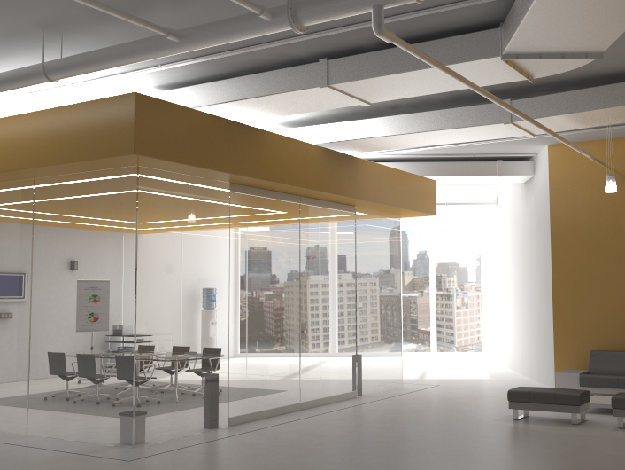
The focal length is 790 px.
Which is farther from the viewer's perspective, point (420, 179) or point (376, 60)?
point (420, 179)

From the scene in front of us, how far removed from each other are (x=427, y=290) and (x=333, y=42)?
14604mm

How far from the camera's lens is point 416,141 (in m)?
11.7

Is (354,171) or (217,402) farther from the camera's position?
(354,171)

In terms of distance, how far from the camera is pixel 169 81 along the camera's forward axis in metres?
10.2

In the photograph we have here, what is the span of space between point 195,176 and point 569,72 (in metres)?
4.94

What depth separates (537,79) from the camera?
10.0 meters

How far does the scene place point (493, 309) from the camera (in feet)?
67.2

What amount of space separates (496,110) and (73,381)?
6448 mm

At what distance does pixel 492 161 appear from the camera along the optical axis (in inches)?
617

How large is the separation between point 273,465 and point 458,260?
593 inches

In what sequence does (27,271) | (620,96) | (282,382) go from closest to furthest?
(620,96) < (27,271) < (282,382)

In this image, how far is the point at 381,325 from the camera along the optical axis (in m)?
14.3

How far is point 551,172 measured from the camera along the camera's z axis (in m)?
14.4

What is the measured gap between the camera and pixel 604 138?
13862mm

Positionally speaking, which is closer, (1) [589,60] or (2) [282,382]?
(1) [589,60]

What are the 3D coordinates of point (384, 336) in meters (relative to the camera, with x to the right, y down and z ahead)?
(1.32, 1.86, 14.36)

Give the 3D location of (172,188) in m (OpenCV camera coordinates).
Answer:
(-1.75, -0.58, 9.87)

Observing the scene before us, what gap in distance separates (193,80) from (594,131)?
23.2ft

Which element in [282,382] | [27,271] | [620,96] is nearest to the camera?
[620,96]

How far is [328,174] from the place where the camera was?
1205 centimetres

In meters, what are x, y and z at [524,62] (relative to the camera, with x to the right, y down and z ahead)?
(2.18, -1.77, 7.99)

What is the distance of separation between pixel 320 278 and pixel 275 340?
1.55 m
